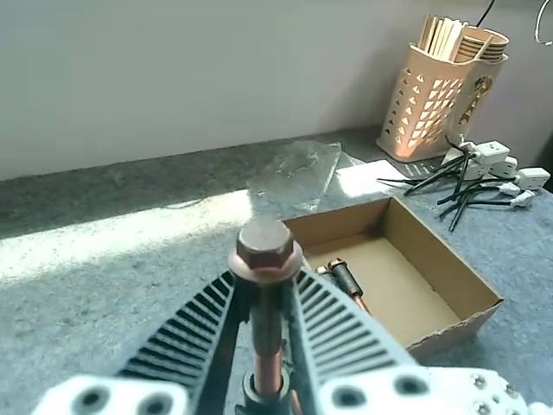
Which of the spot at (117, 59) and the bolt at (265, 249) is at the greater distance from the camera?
the spot at (117, 59)
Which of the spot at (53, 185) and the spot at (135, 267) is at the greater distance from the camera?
the spot at (53, 185)
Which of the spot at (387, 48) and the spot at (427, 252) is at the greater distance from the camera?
the spot at (387, 48)
